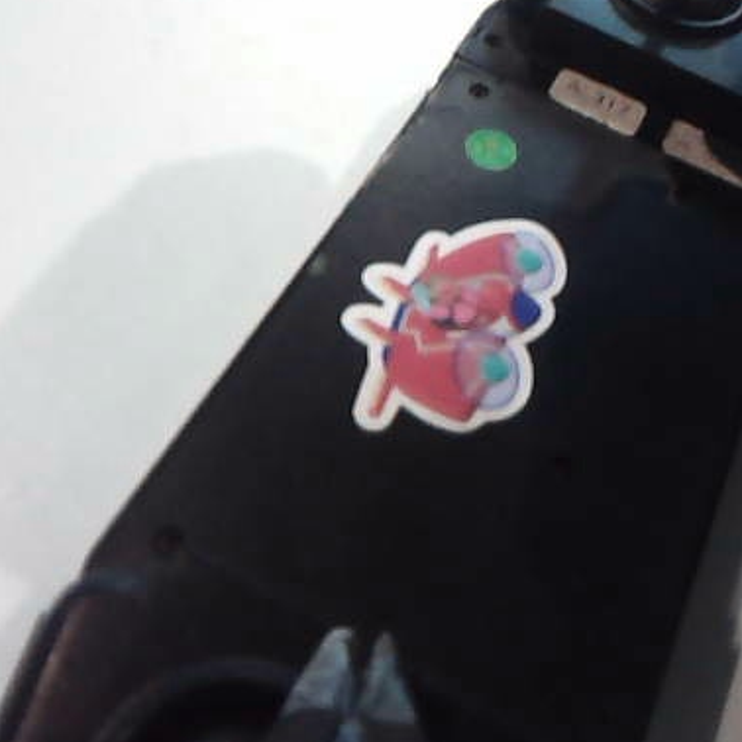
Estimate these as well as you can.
TCP to the remote control at [568, 436] along tool axis: 51 mm
TCP advance needed to reach the red cartoon sticker at [454, 326]: 66 mm
sideways move to the red cartoon sticker at [454, 326]: 10 mm to the right
lateral move to align with the remote control at [568, 436]: 28 mm to the right
